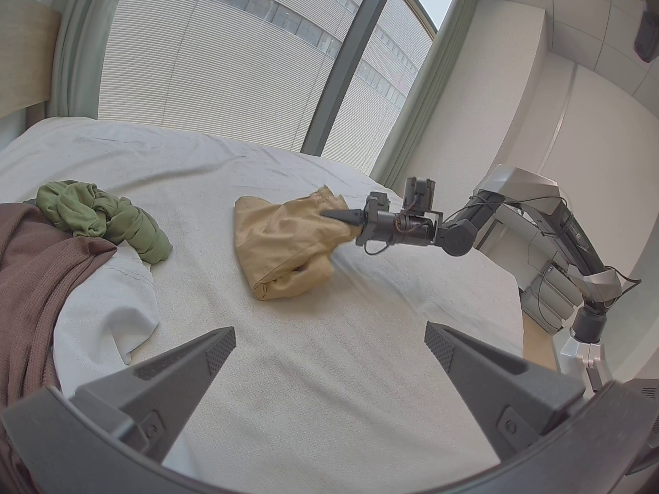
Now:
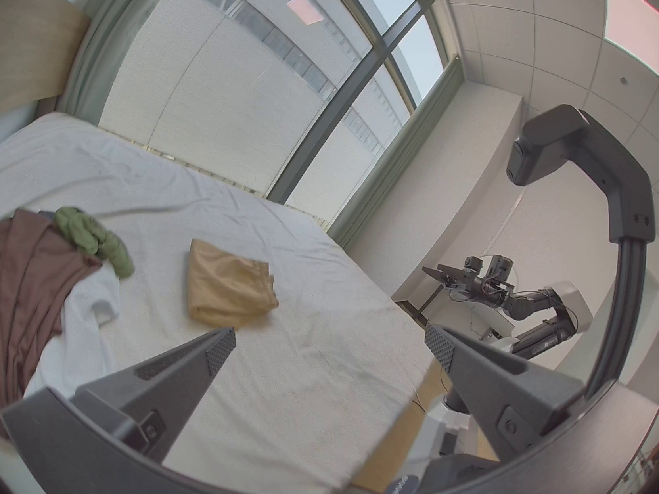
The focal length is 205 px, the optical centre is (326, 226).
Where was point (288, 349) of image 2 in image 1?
[407, 309]
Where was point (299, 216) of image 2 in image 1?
[341, 165]
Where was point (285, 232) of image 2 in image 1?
[336, 181]
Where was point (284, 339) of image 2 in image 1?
[397, 298]
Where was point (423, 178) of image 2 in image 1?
[460, 106]
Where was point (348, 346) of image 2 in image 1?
[456, 292]
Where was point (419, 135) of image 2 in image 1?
[447, 61]
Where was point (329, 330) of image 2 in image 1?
[432, 277]
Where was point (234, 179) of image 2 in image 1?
[262, 139]
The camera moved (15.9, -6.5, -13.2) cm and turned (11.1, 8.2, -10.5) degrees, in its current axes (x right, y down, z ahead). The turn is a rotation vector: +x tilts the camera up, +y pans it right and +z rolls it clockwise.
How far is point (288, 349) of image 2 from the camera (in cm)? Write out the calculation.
Match in image 1: (407, 309)
Lens distortion: too large to triangulate
Depth ~ 46.1 cm
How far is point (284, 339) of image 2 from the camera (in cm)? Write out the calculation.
Match in image 1: (397, 298)
Lens distortion: too large to triangulate
Depth ~ 48.1 cm
